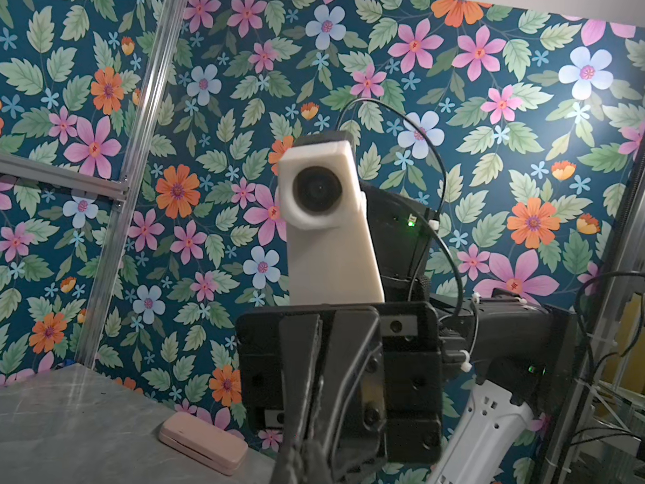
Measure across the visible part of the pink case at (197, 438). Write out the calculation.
Physical size ~ 16.4 cm
Edges: (164, 422), (242, 461)
Apparent size = sqrt((242 - 164)**2 + (461 - 422)**2) = 87 px
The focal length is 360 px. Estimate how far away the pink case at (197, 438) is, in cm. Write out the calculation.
Depth = focal length * physical size / apparent size = 360 * 16.4 / 87 = 67.9 cm
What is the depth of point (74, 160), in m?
0.736
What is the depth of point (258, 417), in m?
0.192
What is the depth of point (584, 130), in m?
0.665
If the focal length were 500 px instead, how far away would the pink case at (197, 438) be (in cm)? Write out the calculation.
Depth = focal length * physical size / apparent size = 500 * 16.4 / 87 = 94.3 cm
